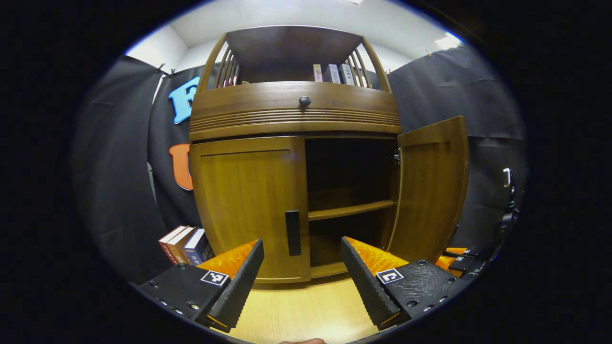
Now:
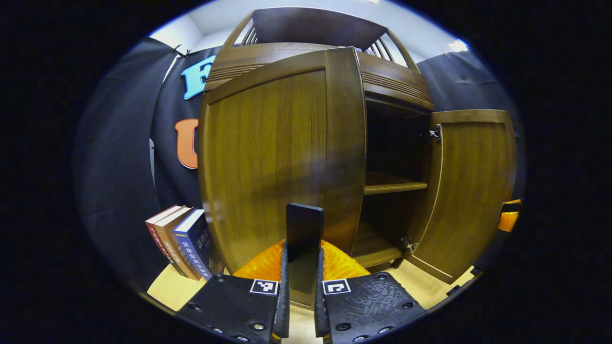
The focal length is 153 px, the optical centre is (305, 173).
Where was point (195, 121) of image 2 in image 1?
[187, 146]
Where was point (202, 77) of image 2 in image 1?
[189, 102]
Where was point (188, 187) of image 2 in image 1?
[187, 206]
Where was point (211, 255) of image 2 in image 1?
hidden
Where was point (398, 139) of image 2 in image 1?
[370, 159]
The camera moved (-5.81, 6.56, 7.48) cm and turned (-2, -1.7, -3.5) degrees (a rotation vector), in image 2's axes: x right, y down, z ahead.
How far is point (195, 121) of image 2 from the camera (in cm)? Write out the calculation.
In image 1: (187, 146)
Lens distortion: too large to triangulate
Estimated depth ~ 56.8 cm
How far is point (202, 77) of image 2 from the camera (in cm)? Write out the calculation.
In image 1: (189, 102)
Lens distortion: too large to triangulate
Estimated depth ~ 53.2 cm
